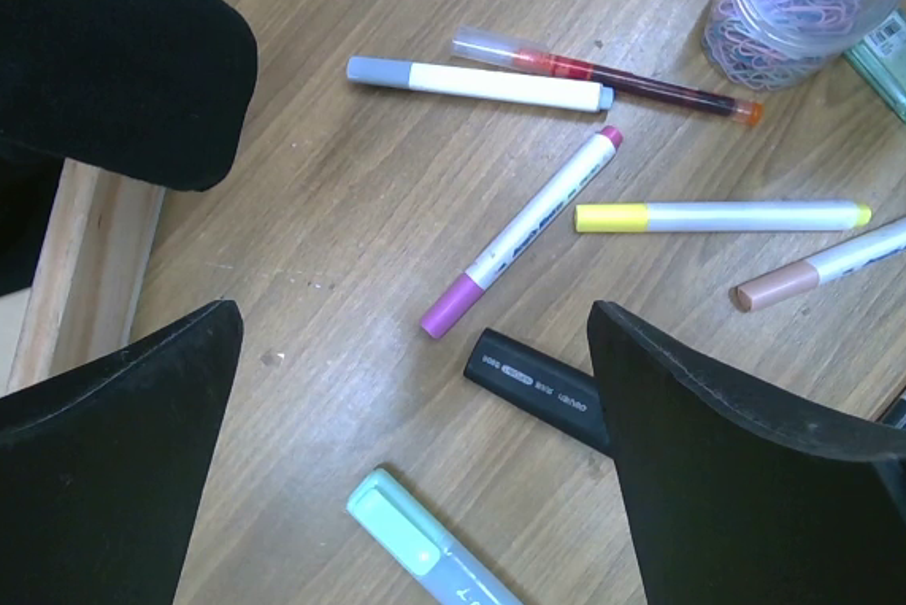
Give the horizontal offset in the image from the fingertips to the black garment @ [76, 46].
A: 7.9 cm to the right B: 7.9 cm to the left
B: 7.9 cm to the left

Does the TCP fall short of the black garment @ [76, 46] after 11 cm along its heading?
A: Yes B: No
B: No

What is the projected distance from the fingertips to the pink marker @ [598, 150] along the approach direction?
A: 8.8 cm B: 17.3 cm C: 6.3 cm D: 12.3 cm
D: 12.3 cm

